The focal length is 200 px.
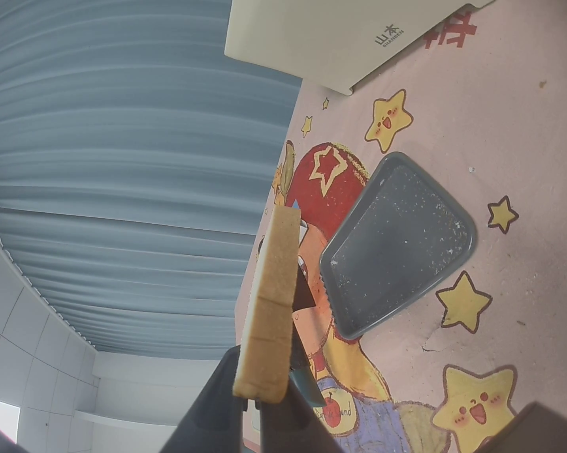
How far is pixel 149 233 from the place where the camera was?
1.086 meters

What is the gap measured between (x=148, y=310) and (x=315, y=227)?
2118 mm

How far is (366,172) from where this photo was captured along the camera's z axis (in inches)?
8.31

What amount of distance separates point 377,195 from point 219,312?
6.775 ft

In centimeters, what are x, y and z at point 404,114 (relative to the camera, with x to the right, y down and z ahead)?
(11.1, -10.2, 16.3)

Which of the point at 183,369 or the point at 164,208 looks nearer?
the point at 164,208

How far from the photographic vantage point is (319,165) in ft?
1.009

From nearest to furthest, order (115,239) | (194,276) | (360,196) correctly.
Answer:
1. (360,196)
2. (115,239)
3. (194,276)

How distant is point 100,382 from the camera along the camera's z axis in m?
2.083

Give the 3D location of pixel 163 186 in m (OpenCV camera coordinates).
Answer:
(-0.617, -0.219, 0.951)

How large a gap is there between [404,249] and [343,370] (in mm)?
147

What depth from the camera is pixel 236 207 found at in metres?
1.145

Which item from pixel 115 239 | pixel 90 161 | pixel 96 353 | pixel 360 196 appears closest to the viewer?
pixel 360 196

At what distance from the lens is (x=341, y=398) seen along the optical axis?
18.0 cm

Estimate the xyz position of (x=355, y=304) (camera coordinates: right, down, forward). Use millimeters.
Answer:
(74, 76, 193)

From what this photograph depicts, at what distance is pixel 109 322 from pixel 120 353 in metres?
1.520

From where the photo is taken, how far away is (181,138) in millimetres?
822

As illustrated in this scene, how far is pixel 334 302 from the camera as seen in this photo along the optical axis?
0.214 meters

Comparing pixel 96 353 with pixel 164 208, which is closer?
pixel 164 208

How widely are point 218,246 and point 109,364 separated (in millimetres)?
3542

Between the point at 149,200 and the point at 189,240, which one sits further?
the point at 189,240

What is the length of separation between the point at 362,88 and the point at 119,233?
4.562ft

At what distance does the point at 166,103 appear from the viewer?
71.3cm
